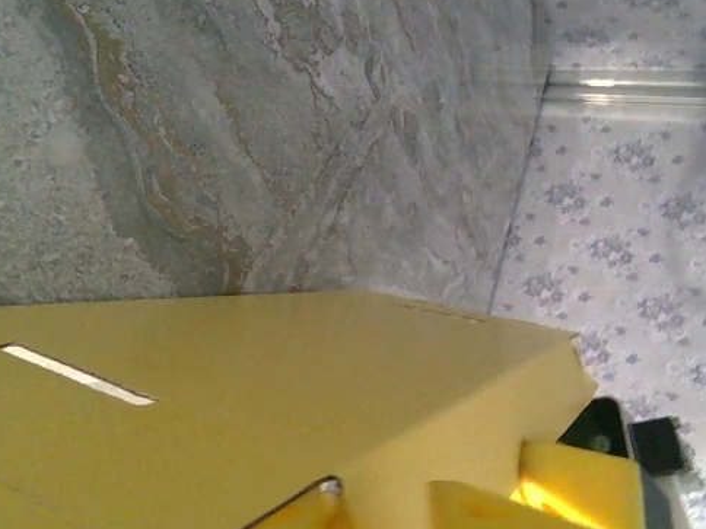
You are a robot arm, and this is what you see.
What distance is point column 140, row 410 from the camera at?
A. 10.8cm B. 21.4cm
A

